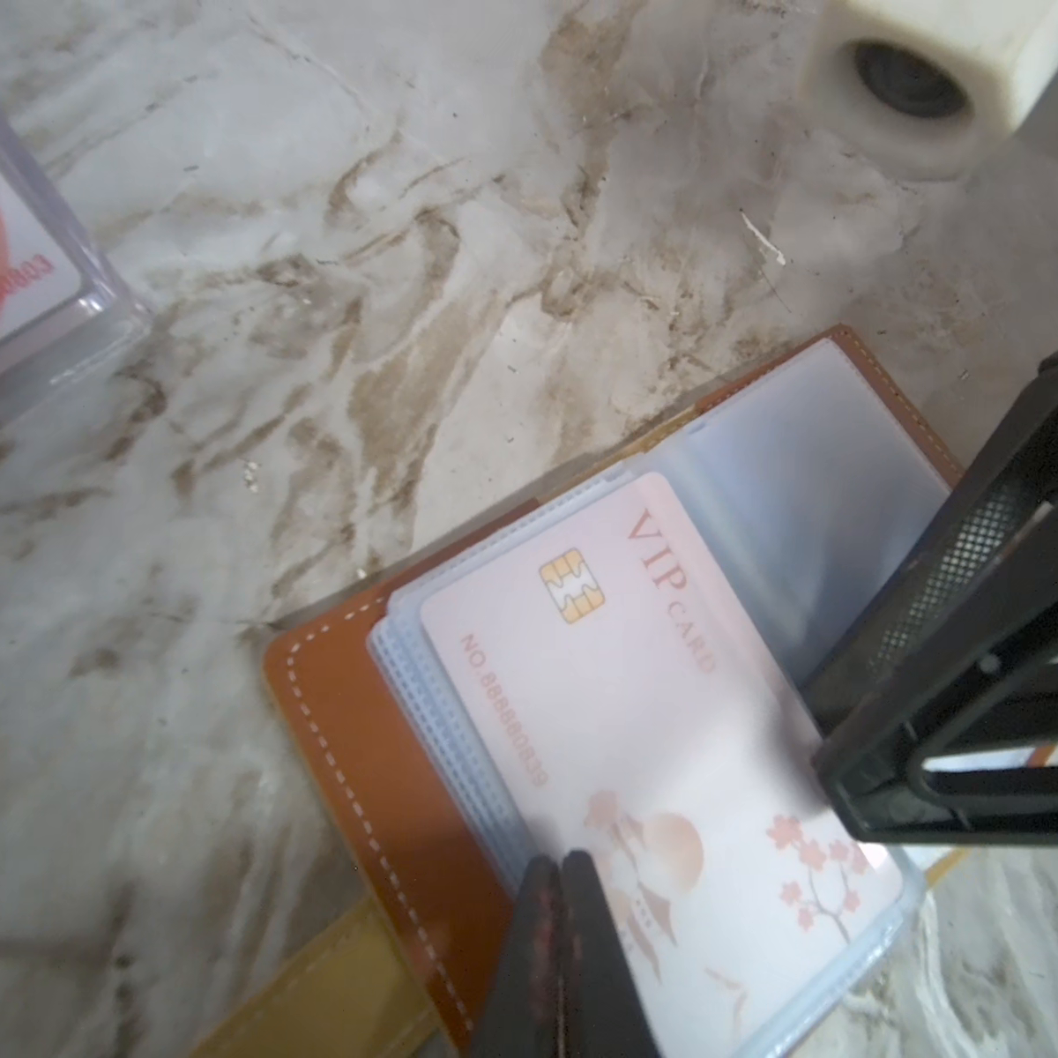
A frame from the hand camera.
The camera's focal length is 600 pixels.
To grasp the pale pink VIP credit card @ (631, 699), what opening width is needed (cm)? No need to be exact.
Around 5 centimetres
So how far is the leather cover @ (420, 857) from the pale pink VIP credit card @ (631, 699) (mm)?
Around 43 millimetres
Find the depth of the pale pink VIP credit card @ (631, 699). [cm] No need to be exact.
Around 11 centimetres
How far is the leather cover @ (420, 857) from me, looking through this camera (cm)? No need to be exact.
Around 10 centimetres
